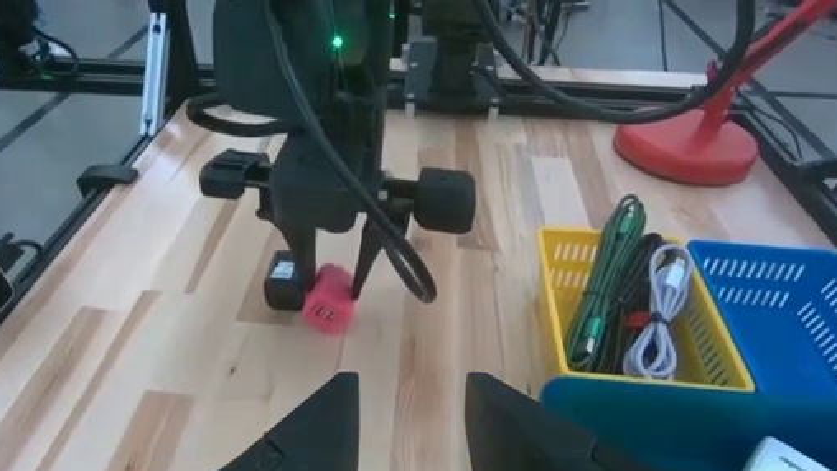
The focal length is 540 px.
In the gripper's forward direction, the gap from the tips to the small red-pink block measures 28.3 cm.
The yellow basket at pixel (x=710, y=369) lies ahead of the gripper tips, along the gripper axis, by 21.3 cm.
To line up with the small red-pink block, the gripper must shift left.
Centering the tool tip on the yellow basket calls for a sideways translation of 21.5 cm to the right.
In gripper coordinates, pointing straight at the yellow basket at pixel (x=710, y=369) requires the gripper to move down.
